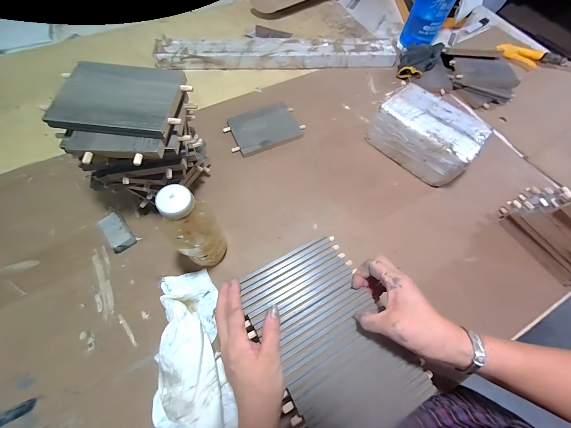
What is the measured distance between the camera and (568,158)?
2.090ft

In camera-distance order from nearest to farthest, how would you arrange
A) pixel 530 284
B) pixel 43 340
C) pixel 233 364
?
pixel 233 364
pixel 43 340
pixel 530 284

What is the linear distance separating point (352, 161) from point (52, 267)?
0.63 metres

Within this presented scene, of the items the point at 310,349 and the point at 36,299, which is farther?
the point at 36,299

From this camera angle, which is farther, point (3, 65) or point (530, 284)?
point (3, 65)

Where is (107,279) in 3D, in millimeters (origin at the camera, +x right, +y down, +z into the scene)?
(-324, 119, 441)

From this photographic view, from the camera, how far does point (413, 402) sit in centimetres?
27.6

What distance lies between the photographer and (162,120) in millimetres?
318

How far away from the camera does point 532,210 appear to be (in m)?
0.46

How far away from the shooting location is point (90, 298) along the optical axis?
0.42 m

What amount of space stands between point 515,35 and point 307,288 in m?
1.23

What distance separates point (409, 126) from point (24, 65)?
991mm

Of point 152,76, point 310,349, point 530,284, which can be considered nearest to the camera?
point 310,349

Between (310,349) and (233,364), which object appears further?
(310,349)

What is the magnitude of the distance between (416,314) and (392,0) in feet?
3.82

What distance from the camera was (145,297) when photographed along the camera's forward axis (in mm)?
425

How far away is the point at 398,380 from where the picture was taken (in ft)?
0.94

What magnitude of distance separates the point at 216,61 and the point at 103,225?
20.22 inches

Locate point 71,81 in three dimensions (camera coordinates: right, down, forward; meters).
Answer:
(-0.300, -0.185, 0.338)

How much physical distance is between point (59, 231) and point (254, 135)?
436mm

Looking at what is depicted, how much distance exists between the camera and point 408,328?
0.26 metres

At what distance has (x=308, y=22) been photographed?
0.80 m

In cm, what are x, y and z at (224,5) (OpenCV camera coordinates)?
(-21.1, -71.5, 83.0)
